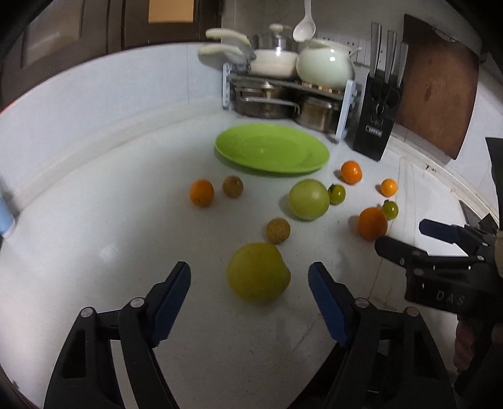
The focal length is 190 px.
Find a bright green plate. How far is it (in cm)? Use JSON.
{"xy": [272, 148], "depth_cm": 36.9}
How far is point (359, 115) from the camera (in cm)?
49.3
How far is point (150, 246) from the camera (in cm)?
19.4
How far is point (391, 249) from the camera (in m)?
0.121
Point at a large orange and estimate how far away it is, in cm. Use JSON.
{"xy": [373, 223], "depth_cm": 19.3}
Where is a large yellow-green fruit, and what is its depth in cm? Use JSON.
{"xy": [258, 272], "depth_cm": 13.3}
